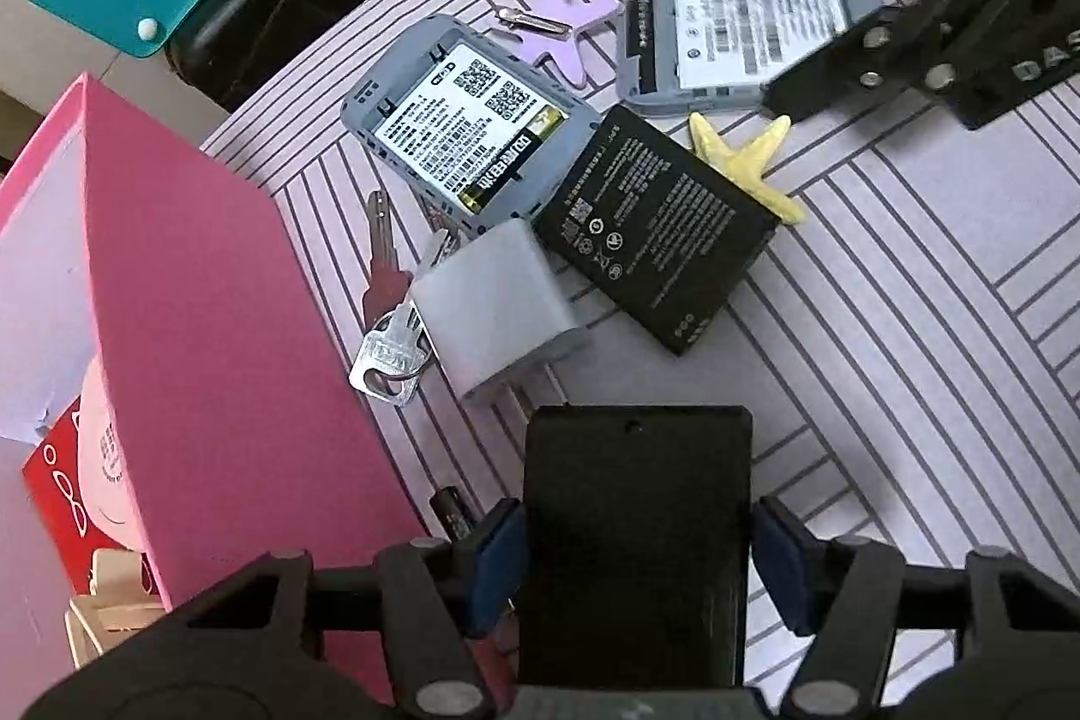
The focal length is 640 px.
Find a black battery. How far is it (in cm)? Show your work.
Pixel: (641, 215)
Edge pixels: (605, 293), (700, 160)
Span in pixels = sqrt((700 - 605)**2 + (293 - 160)**2) = 163 px
True span ~ 4.8 cm
Distance = focal length * true span / span in pixels = 640 * 4.8 / 163 = 18.8 cm
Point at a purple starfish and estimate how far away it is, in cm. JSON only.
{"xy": [555, 6], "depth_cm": 21.1}
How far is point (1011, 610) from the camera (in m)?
0.08
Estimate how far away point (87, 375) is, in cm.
18.5
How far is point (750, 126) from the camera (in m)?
0.20
